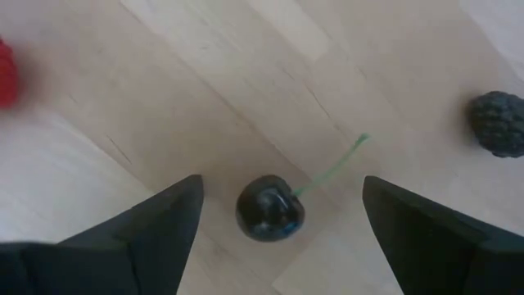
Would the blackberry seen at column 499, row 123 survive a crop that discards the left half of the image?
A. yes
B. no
A
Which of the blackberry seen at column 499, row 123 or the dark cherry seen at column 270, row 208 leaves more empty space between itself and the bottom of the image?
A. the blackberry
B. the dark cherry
A
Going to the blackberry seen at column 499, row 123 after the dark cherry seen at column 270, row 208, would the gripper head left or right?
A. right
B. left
A
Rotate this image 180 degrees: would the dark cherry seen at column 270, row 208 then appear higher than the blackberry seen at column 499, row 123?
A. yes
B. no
A
